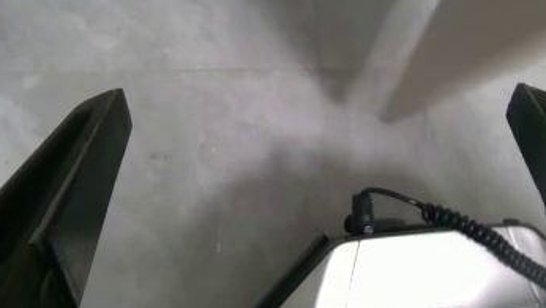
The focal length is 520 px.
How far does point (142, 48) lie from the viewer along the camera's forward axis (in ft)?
2.555

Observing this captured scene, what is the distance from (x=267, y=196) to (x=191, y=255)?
0.139 metres

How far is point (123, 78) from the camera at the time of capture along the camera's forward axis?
2.522 ft

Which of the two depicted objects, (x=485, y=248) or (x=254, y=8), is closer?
(x=485, y=248)

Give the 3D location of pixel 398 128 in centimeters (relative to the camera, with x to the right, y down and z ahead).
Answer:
(19.8, -4.1, 82.0)

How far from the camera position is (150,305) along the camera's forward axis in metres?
0.749

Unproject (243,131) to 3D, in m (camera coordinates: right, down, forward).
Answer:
(-0.047, -0.035, 0.789)

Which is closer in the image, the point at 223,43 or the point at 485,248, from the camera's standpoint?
the point at 485,248

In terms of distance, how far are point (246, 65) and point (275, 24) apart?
82mm

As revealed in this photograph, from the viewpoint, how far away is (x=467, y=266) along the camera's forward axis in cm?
56.4

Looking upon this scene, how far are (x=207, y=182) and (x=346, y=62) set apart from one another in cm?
28.9

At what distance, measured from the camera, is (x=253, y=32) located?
2.638 feet

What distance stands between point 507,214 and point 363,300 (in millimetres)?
397

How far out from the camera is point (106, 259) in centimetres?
74.3

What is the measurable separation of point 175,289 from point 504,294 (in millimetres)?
437

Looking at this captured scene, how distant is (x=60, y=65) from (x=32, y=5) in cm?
10.0

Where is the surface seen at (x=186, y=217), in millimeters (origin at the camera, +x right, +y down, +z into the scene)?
(-128, 91, 767)

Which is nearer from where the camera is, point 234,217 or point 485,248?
point 485,248

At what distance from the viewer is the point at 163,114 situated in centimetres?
77.5

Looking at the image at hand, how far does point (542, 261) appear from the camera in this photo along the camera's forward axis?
1.884 ft

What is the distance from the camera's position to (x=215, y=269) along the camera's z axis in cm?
76.5
